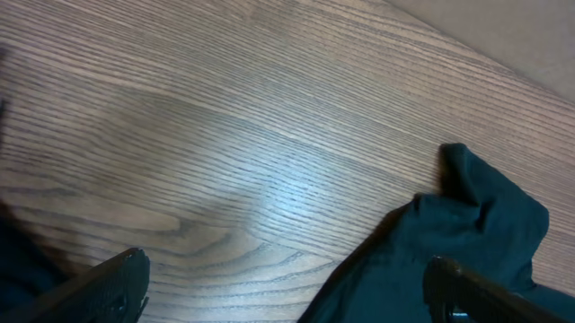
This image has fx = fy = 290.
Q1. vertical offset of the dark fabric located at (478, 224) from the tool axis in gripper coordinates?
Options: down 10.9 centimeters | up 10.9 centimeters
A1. down 10.9 centimeters

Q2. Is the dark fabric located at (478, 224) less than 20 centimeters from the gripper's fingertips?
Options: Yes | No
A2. No

